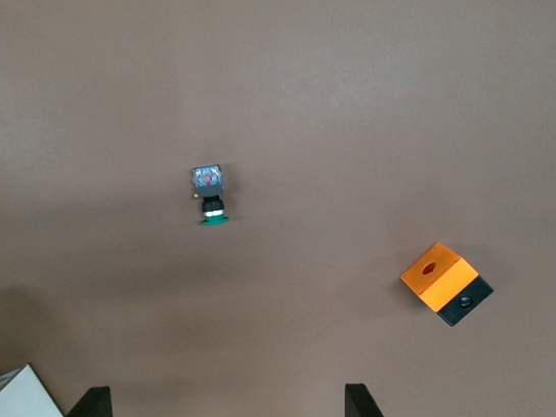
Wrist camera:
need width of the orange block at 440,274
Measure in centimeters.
roughly 6.9 centimeters
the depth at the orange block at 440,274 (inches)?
roughly 19.7 inches
